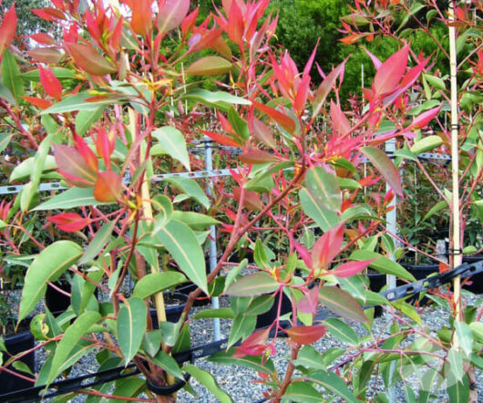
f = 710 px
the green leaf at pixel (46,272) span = 14.9 centimetres
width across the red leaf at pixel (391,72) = 3.6 centimetres
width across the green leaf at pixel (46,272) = 4.7 centimetres
